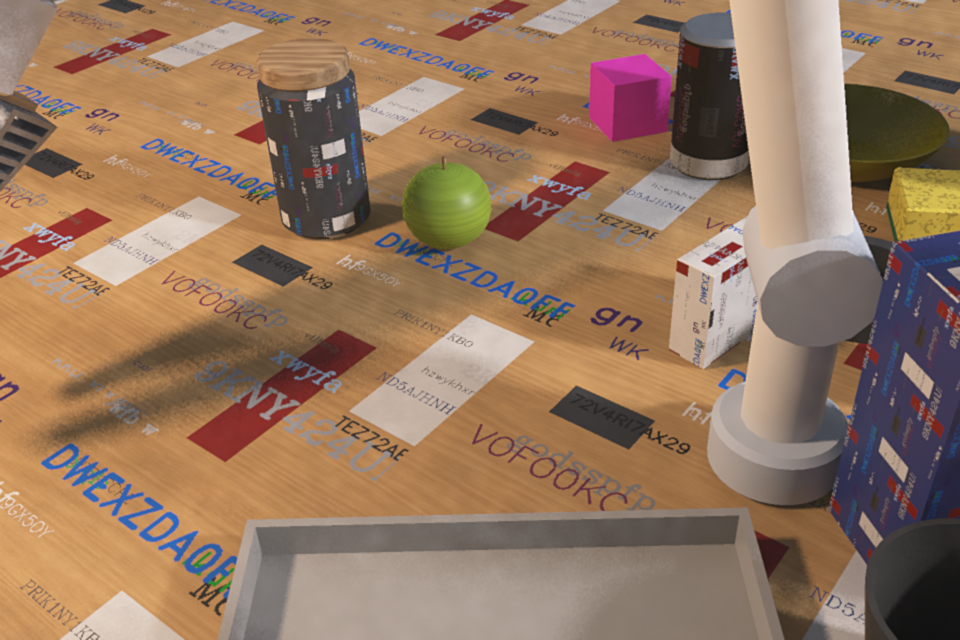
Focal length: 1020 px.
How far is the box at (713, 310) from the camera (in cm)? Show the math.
True size ≈ 8.5 cm
Edges: (709, 364), (721, 232)
Size in the image = √((721 − 709)² + (364 − 232)²) = 133 px
Depth = focal length × true size / size in the image = 1020 × 8.5 / 133 = 65.2 cm
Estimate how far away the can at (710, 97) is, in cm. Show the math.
True size ≈ 13.2 cm
Edges: (710, 13), (710, 179)
Size in the image = 179 − 13 = 166 px
Depth = focal length × true size / size in the image = 1020 × 13.2 / 166 = 81.1 cm
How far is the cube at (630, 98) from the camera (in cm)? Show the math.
True size ≈ 7.5 cm
Edges: (630, 56), (630, 138)
Size in the image = 138 − 56 = 82 px
Depth = focal length × true size / size in the image = 1020 × 7.5 / 82 = 93.3 cm
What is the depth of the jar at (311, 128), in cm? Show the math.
True size ≈ 14.9 cm
Edges: (300, 39), (325, 238)
Size in the image = √((325 − 300)² + (238 − 39)²) = 201 px
Depth = focal length × true size / size in the image = 1020 × 14.9 / 201 = 75.6 cm
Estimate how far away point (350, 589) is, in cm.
52.2
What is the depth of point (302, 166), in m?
0.76
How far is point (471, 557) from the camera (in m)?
0.54
